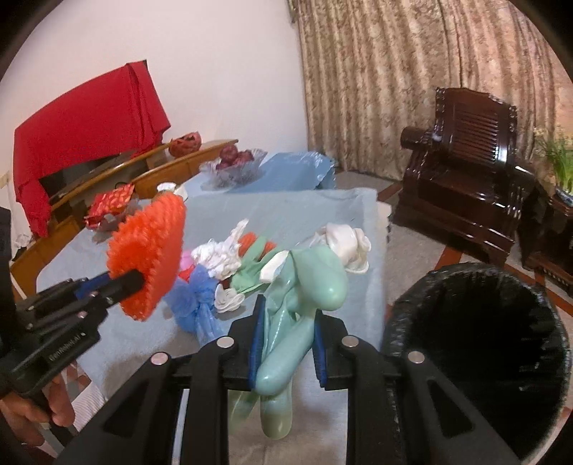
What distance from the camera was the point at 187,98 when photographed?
1.39 meters

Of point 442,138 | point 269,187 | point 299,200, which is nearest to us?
point 299,200

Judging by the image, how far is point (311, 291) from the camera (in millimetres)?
101

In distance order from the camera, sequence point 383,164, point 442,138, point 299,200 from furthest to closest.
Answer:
point 383,164 → point 442,138 → point 299,200

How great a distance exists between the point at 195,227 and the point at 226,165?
0.33 meters

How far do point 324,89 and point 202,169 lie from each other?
201.1 centimetres

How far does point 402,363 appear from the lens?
0.06 m

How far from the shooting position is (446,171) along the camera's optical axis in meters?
1.13

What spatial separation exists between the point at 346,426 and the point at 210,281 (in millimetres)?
232

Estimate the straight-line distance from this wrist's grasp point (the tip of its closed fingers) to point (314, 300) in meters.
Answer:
0.03

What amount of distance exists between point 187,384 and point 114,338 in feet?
1.13

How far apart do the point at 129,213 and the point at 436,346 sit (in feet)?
3.16

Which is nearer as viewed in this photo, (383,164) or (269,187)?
(269,187)

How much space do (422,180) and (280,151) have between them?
1.65 metres

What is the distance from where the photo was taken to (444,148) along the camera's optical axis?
120.3 centimetres

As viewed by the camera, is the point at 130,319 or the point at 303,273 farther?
the point at 130,319

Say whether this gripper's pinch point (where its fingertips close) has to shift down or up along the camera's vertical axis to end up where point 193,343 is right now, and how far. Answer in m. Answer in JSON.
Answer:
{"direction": "down", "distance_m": 0.099}

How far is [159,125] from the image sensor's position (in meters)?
1.10

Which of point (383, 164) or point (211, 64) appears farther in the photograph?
point (383, 164)

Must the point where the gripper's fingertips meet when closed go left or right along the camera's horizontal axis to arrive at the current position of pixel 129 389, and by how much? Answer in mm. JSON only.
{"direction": "left", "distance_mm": 52}

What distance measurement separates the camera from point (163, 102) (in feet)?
4.16

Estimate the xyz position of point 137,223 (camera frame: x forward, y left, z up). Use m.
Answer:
(0.130, 0.106, 0.014)

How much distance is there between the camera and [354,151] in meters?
2.13

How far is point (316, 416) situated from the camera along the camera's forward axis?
0.547 ft

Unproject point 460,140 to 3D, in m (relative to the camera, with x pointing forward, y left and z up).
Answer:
(1.104, -1.280, 0.763)

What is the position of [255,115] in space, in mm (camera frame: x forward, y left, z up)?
(1911, 311, 1282)

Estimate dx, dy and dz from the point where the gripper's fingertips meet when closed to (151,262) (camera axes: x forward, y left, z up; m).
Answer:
(0.005, 0.097, 0.023)
